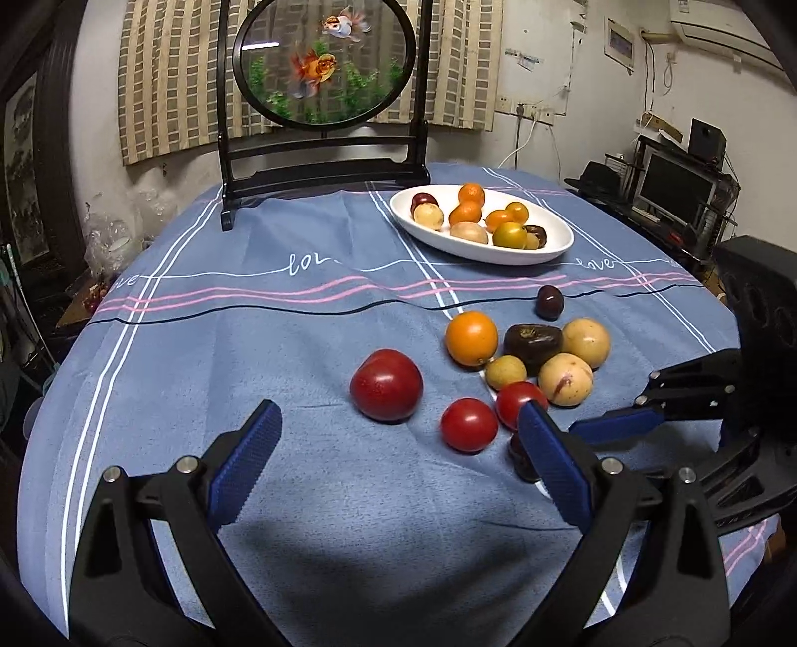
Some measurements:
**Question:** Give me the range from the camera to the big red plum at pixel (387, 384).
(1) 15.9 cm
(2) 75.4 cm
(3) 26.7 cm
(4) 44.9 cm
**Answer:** 1

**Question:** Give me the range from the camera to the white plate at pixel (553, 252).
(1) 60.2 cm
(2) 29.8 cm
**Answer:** 2

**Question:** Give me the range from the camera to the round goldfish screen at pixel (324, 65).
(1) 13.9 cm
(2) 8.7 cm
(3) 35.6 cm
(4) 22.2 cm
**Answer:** 3

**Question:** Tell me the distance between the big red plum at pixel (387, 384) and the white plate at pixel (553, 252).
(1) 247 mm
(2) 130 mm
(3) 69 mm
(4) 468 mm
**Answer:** 1

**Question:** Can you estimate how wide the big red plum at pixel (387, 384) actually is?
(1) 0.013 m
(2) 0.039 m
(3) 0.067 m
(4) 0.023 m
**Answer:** 2

